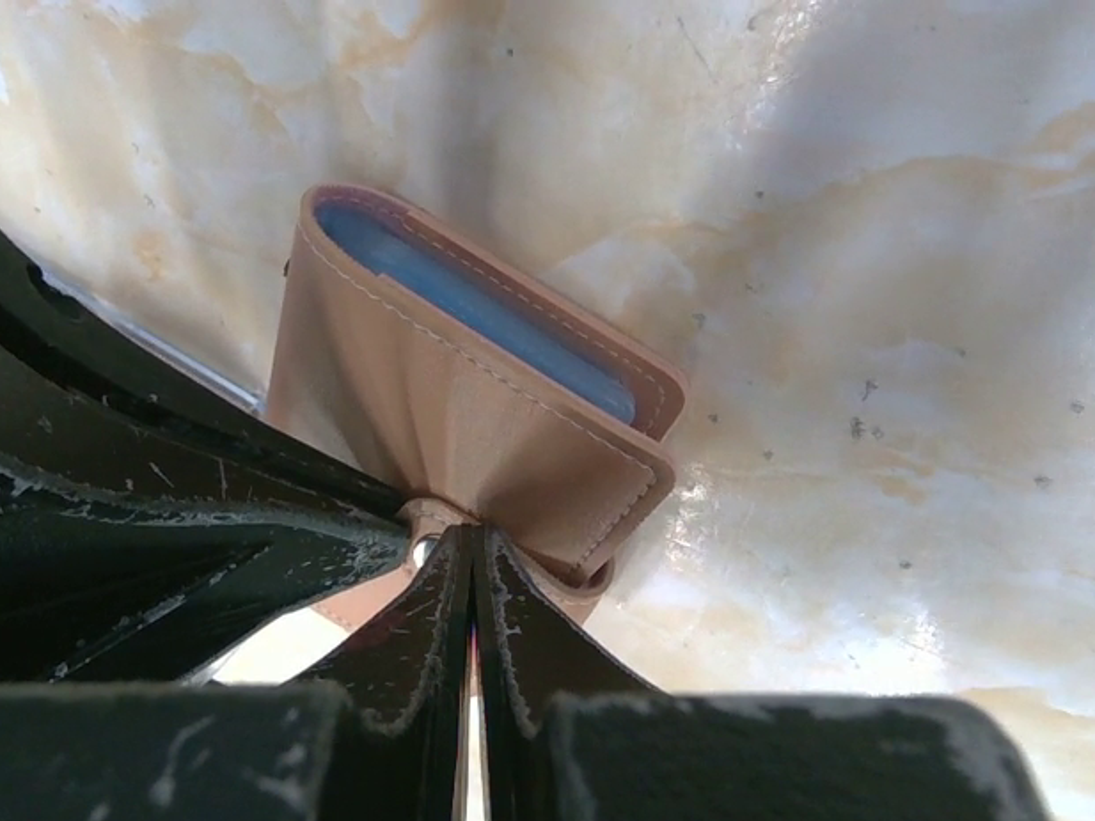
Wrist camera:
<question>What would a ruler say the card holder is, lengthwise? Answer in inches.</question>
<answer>2.9in</answer>
